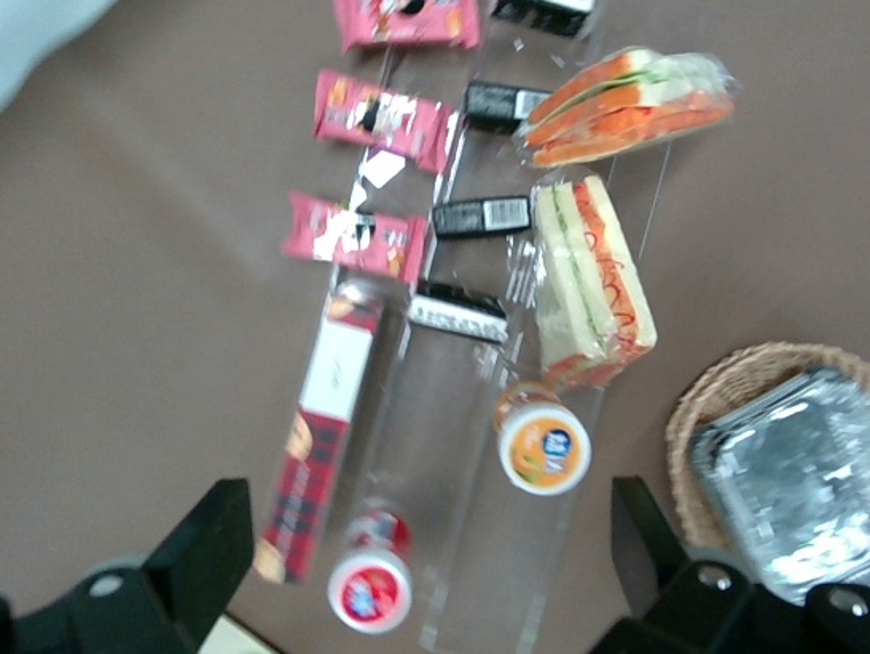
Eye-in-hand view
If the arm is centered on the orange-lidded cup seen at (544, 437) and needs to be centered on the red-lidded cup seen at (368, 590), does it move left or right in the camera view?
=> left
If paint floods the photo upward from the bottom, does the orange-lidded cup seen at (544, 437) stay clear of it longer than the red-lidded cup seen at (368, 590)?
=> yes
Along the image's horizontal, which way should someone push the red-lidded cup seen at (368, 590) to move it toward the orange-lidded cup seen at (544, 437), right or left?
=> right
